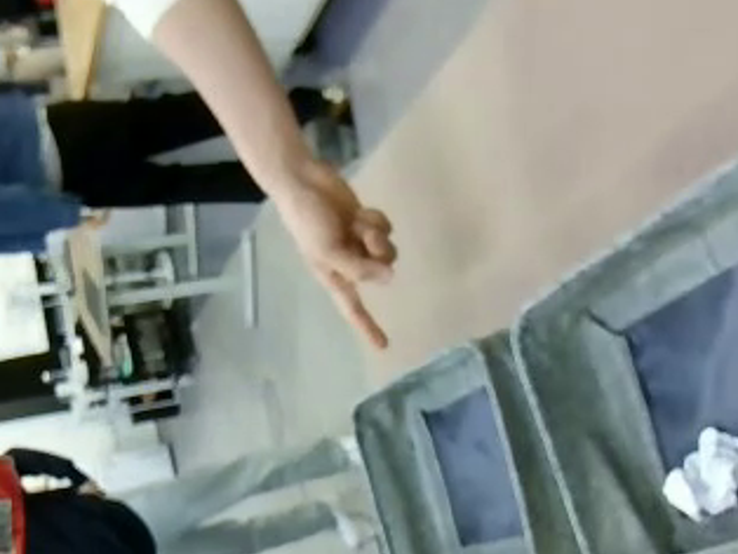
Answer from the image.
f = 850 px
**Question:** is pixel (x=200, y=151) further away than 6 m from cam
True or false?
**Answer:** false

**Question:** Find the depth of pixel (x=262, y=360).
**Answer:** Estimated at 4.18 m.

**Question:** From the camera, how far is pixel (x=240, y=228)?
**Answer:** About 4.18 m.

